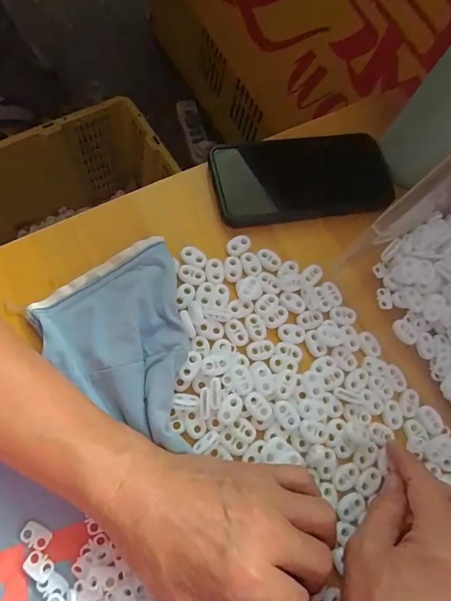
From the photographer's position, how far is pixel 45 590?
0.765 ft

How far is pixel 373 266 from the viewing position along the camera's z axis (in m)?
0.331

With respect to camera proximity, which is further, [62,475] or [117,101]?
[117,101]

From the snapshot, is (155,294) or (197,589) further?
(155,294)

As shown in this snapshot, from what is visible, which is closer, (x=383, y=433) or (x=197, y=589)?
(x=197, y=589)

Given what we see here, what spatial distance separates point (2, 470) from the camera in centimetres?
25.1

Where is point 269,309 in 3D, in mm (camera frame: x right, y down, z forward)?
(35, 8, 308)

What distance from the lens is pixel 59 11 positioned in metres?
1.036

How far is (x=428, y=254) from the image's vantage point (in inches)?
12.55

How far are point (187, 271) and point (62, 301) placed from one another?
0.323 ft

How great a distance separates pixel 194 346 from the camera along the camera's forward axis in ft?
0.954

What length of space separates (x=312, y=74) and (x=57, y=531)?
1.888ft

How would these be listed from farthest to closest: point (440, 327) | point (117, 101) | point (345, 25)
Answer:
1. point (117, 101)
2. point (345, 25)
3. point (440, 327)

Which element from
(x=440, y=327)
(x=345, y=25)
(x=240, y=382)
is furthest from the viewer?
(x=345, y=25)

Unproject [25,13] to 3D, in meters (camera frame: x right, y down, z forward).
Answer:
(-0.525, -0.750, 1.002)

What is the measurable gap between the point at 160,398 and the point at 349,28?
46.3 centimetres

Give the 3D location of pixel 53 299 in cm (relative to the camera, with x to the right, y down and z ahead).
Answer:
(-13.1, -0.1, 28.8)

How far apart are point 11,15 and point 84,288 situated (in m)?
1.094

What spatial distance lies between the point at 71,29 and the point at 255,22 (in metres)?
0.790

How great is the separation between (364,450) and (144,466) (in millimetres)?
166

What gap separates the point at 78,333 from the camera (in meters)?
0.280

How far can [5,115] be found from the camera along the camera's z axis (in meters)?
0.941

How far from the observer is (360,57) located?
1.463 feet
